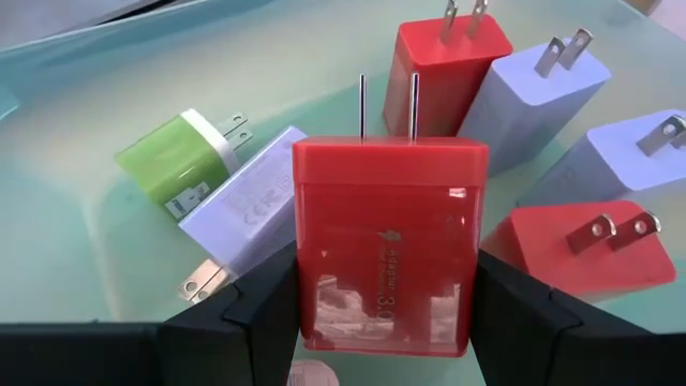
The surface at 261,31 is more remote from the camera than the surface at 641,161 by eleven centimetres.
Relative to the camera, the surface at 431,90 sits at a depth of sixteen centimetres.
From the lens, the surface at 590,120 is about twenty centimetres away.
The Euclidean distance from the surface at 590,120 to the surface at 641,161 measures ten centimetres.
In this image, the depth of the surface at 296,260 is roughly nine centimetres.
